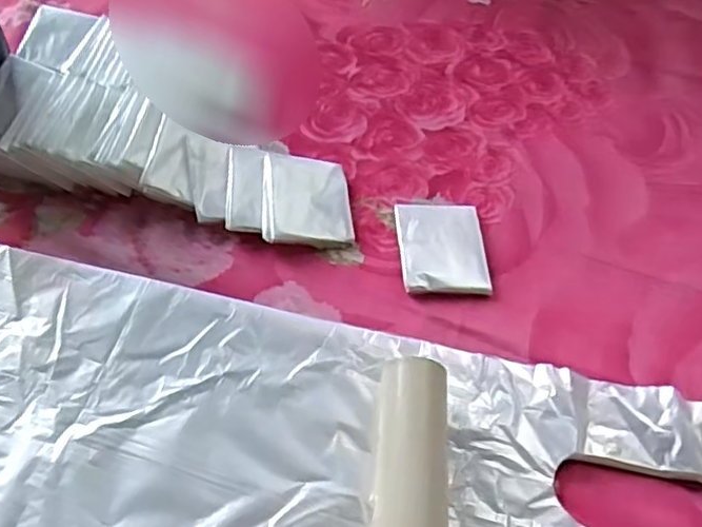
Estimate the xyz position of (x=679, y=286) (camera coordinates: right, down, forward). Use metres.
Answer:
(0.238, 0.016, 0.483)

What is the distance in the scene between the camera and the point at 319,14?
67.2 cm

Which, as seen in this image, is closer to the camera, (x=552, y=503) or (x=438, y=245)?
(x=552, y=503)

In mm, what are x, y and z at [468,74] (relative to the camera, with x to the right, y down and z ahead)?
(113, -182, 631)

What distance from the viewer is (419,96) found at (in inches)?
23.77

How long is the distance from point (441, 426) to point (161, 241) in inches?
9.62

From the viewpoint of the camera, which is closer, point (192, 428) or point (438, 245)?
point (192, 428)

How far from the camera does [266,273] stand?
469mm

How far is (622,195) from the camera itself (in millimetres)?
539

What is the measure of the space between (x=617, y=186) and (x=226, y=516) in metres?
0.401

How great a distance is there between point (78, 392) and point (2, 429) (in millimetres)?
46

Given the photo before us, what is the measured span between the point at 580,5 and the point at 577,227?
1.069 ft

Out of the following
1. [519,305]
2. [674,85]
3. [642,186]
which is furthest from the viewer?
[674,85]

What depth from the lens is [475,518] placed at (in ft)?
1.199

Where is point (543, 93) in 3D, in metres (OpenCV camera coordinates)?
(0.180, -0.160, 0.618)

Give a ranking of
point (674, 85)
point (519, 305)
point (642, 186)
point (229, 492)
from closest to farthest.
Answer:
point (229, 492), point (519, 305), point (642, 186), point (674, 85)

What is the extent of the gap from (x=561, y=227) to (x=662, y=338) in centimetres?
11.1

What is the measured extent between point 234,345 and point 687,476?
0.933ft

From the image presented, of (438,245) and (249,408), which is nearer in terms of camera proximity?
(249,408)

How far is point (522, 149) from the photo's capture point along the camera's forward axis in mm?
569

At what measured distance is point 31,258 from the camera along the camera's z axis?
45.2 cm

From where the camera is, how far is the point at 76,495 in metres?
0.355

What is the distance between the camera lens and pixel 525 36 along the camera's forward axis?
2.202 ft
